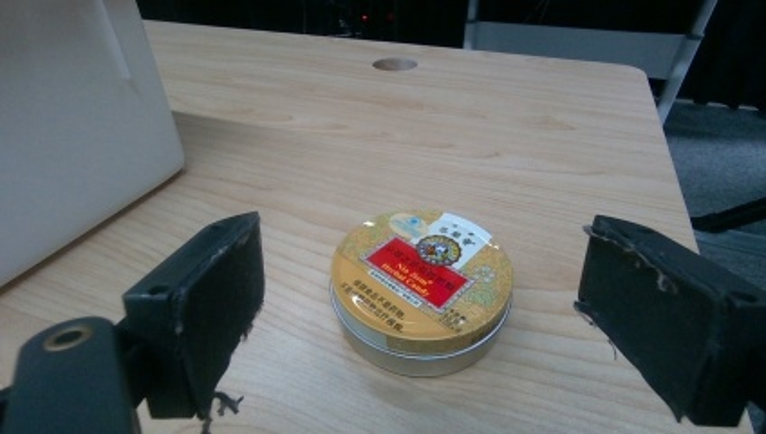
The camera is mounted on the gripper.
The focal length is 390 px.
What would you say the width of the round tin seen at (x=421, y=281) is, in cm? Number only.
6.5

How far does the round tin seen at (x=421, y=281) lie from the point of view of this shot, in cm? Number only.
14.8

